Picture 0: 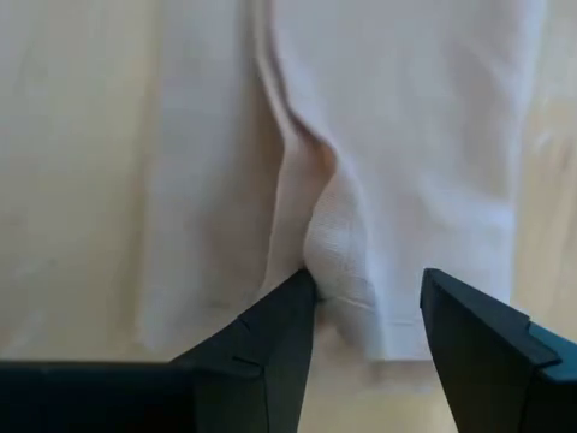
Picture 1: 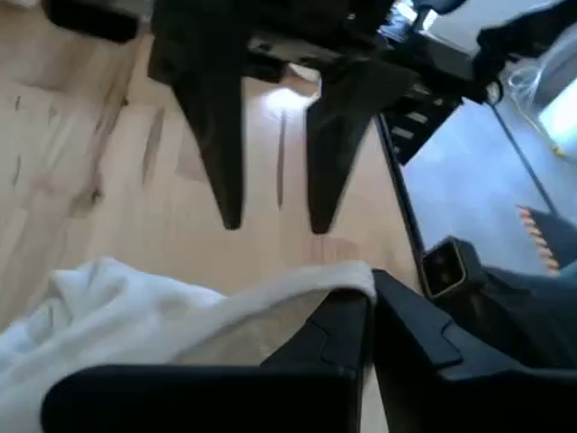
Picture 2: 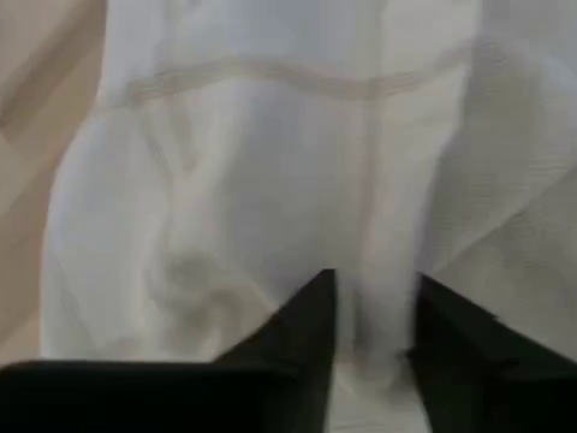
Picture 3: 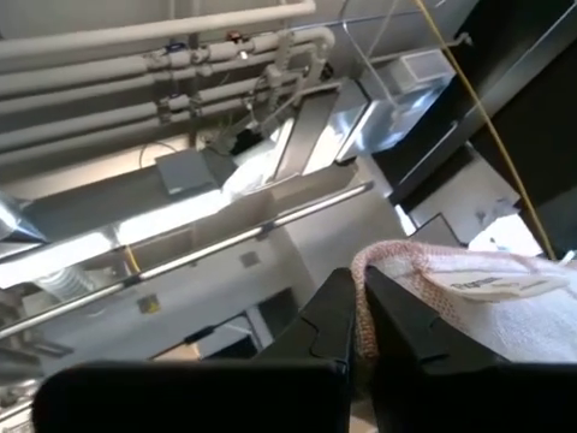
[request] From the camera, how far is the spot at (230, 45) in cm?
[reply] ~218.4 cm
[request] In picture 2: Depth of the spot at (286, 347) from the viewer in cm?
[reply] ~6.3 cm
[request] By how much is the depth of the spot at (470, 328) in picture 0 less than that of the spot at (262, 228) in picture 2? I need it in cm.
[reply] 5.7 cm
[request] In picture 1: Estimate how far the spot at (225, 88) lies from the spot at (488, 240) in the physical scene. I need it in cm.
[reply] ~164.5 cm
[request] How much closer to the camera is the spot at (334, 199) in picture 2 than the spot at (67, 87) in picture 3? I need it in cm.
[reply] 186.3 cm
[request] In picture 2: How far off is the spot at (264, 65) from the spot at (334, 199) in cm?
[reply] ~5.3 cm
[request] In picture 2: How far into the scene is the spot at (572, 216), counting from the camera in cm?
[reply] ~11.2 cm
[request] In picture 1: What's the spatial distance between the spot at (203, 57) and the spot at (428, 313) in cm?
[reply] ~11.5 cm
